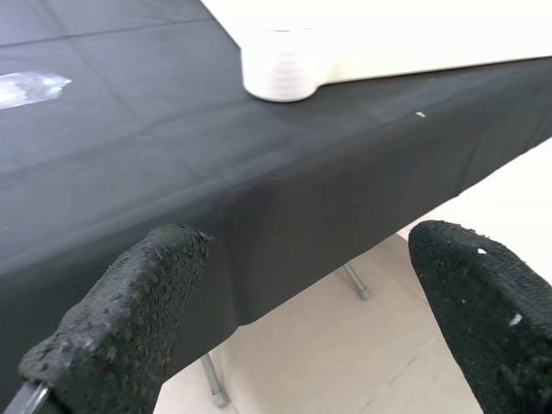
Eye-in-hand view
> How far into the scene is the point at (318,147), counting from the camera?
~0.20 meters
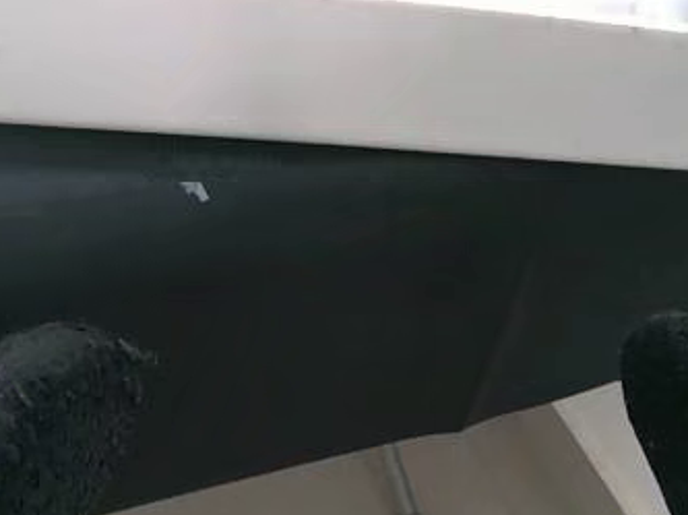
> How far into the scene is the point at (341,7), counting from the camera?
~0.12 meters
